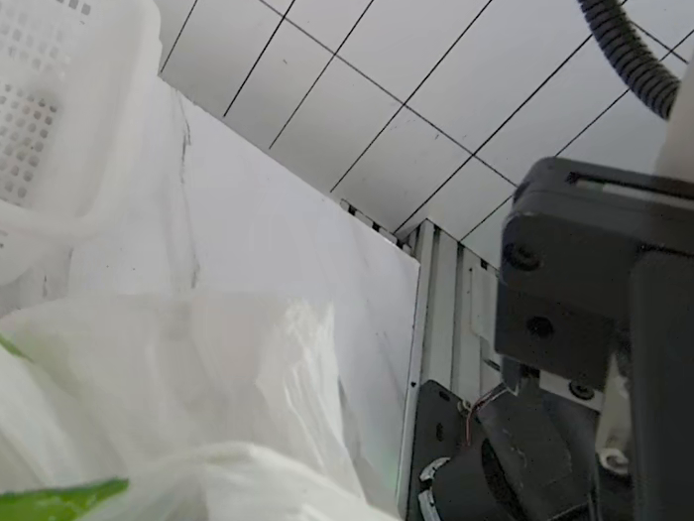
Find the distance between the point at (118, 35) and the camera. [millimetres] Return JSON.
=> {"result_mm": 456}
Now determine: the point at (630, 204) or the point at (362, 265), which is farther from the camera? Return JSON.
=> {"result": "point at (362, 265)"}
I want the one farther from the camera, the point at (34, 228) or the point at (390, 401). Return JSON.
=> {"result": "point at (390, 401)"}
